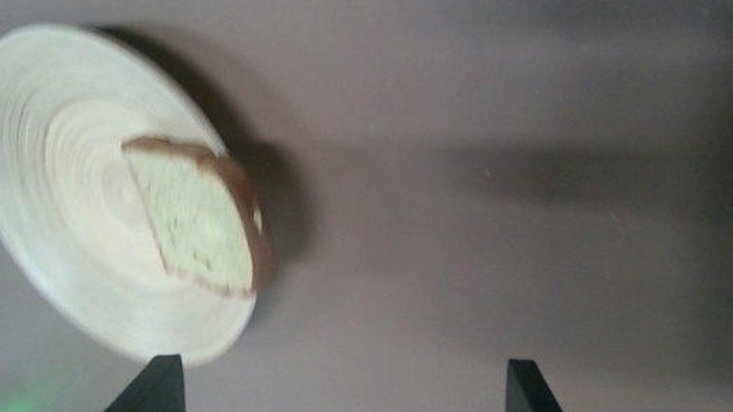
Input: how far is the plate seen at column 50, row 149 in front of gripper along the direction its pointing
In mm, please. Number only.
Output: 324
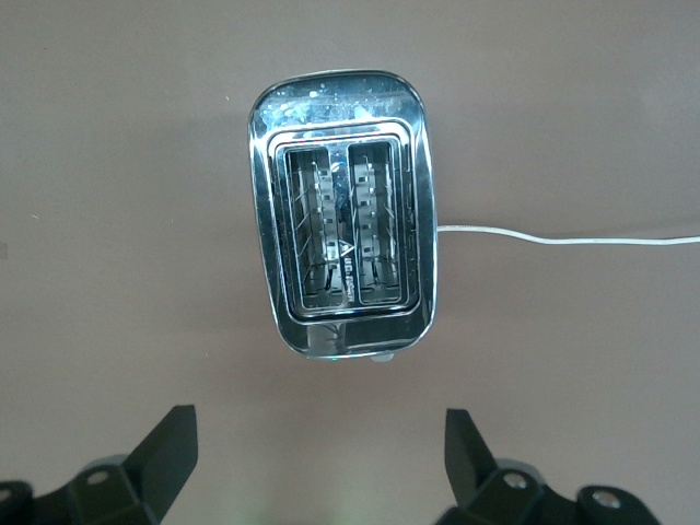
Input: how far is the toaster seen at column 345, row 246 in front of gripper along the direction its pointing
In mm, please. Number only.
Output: 222
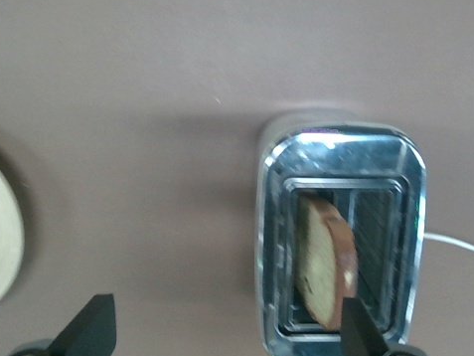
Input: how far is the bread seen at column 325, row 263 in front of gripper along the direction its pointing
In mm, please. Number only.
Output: 157
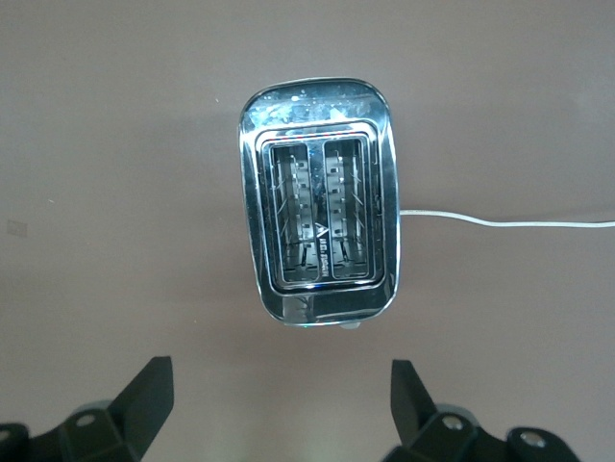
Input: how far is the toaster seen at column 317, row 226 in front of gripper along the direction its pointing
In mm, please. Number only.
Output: 228
